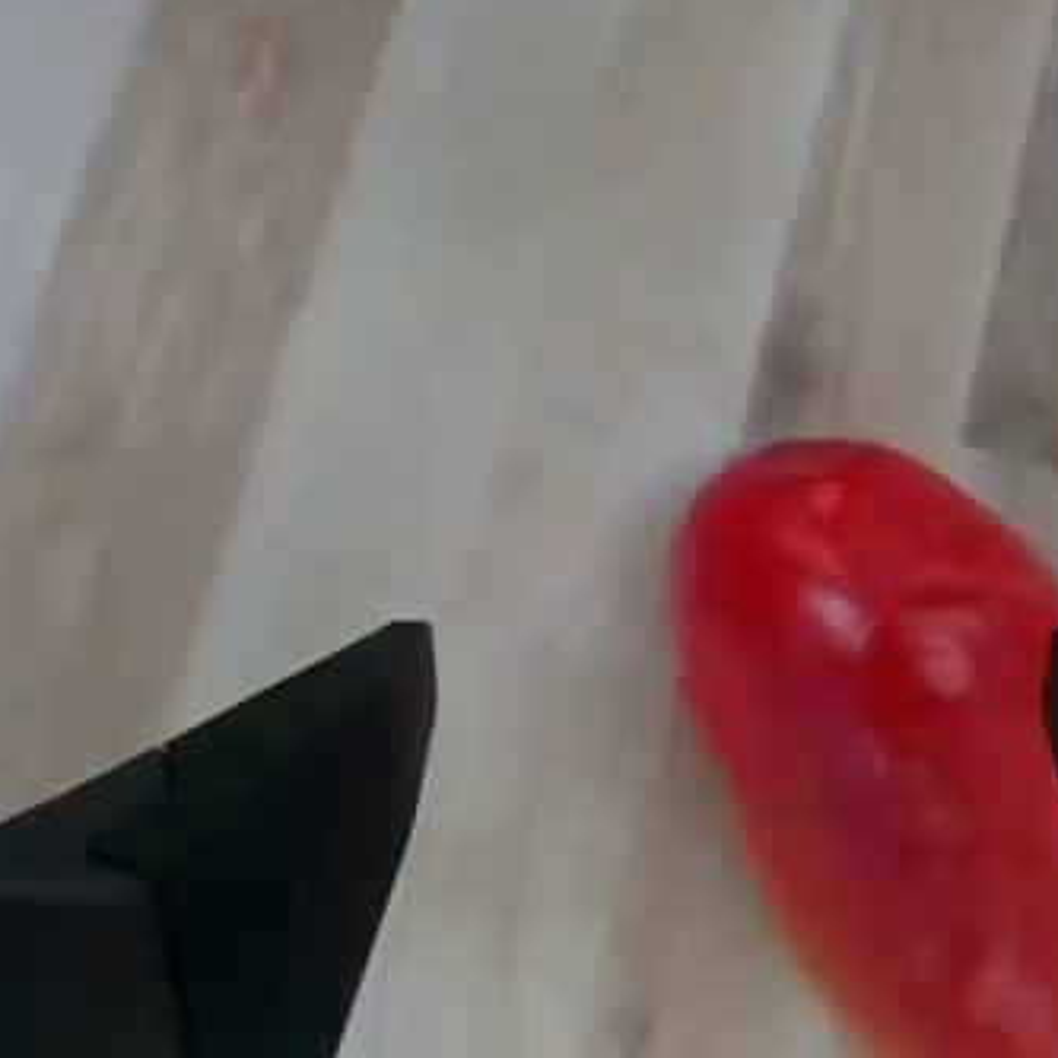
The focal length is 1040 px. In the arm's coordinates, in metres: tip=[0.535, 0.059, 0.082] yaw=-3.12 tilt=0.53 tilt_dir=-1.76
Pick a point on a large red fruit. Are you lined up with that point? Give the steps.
Large red fruit: pixel (875, 608)
Going straight down, the gripper lands at: (674, 665)
Gap right in the image ~ 0.026 m
Gap up in the image ~ 0.008 m
Image right, in the arm's axes = (cos(yaw), sin(yaw)) = (cos(-3.12), sin(-3.12)) = (-1.000, -0.022)
Image up, in the arm's axes = (-sin(yaw), cos(yaw)) = (0.022, -1.000)
Move = gap right * image right + gap up * image up = 0.026 * (-1.000, -0.022) + 0.008 * (0.022, -1.000) = (-0.026, -0.009) m
New position = tip + move = (0.535, 0.059) + (-0.026, -0.009) = (0.509, 0.050) m
Distance to move = sqrt((-0.026)**2 + (-0.009)**2) = 0.028 m
Lined up (within 0.02 m)? 0.028 >= 0.02, so no
